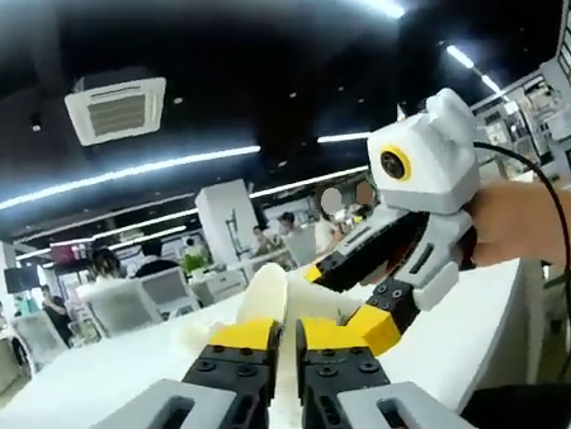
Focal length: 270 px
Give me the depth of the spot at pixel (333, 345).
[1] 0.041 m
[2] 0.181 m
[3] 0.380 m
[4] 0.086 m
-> 4
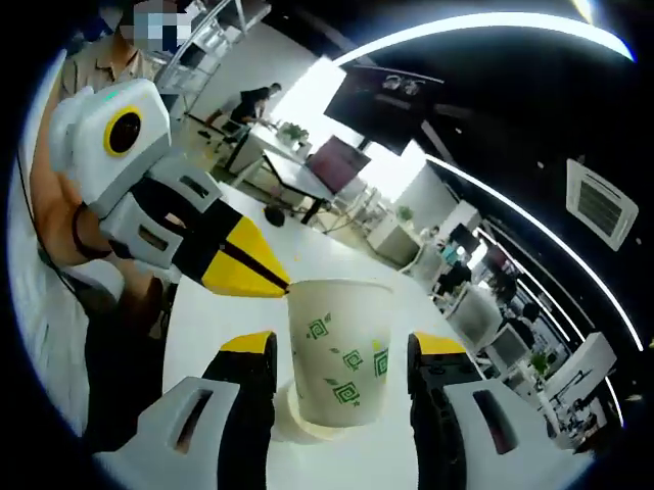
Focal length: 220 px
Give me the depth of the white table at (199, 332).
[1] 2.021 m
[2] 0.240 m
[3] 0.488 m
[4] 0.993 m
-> 2
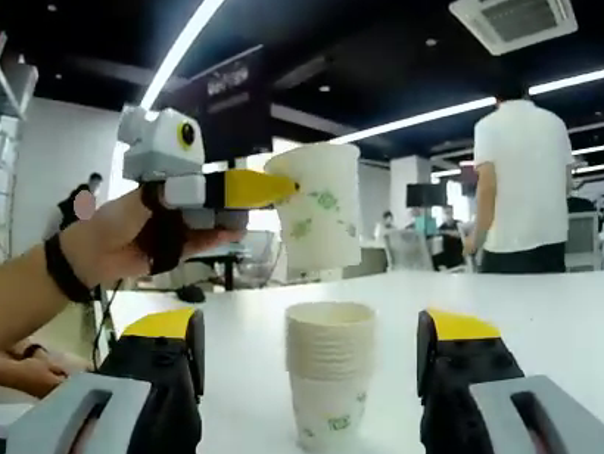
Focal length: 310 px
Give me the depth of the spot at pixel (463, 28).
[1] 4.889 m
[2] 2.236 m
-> 2
